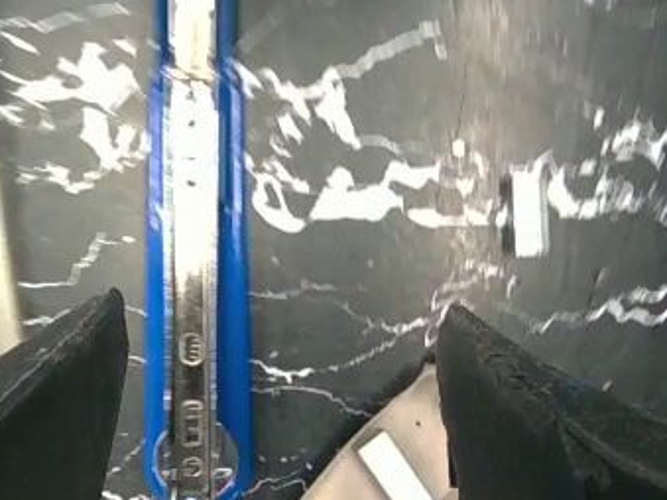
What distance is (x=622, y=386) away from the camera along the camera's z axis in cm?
28.3

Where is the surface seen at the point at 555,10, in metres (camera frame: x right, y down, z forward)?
(0.079, -0.086, 0.278)

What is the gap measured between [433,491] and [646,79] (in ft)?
0.540

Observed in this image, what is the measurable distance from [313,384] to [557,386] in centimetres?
17.7

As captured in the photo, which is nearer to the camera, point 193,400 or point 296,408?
point 193,400

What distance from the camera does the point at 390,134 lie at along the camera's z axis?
27.4cm

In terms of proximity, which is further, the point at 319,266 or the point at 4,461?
the point at 319,266

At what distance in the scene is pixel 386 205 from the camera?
0.899 ft

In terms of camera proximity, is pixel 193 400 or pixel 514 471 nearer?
pixel 514 471

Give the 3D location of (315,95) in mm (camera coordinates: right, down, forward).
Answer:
(-6, -54, 271)

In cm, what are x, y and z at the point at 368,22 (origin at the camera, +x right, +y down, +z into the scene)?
(1.2, -8.0, 27.2)

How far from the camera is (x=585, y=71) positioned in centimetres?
27.9

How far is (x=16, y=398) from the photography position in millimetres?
93

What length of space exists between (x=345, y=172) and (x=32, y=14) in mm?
123

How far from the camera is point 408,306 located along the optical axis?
27.6 cm

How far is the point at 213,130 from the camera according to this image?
0.790ft

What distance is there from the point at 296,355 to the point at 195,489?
57mm

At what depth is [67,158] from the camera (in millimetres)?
263

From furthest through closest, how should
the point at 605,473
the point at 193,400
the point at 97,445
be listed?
the point at 193,400 → the point at 97,445 → the point at 605,473

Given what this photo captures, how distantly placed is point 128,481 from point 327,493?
0.228 feet

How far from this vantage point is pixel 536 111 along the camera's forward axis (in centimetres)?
27.8

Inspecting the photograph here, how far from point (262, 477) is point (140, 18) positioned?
0.166 metres

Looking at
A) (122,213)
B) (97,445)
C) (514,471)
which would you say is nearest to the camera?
(514,471)
